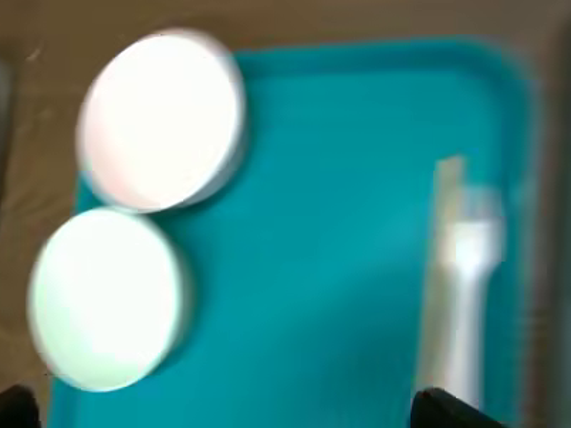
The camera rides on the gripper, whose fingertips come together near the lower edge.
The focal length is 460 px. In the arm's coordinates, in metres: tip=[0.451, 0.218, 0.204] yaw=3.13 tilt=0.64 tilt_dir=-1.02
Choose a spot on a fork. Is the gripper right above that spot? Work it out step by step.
Fork: at (463, 296)
Where the gripper would land: (348, 330)
Offset right in the picture ≈ 0.065 m
Offset up in the picture ≈ 0.022 m
Picture right, in the arm's axes = (cos(yaw), sin(yaw)) = (cos(3.13), sin(3.13)) = (-1.000, 0.012)
Picture up, in the arm's axes = (-sin(yaw), cos(yaw)) = (-0.012, -1.000)
Move = offset right × picture right + offset up × picture up = 0.065 × (-1.000, 0.012) + 0.022 × (-0.012, -1.000) = (-0.065, -0.021) m
New position = tip + move = (0.451, 0.218) + (-0.065, -0.021) = (0.386, 0.197) m
Length of the move = √((-0.065)² + (-0.021)²) = 0.068 m
Lined up (within 0.02 m)? 0.068 ≥ 0.02, so no
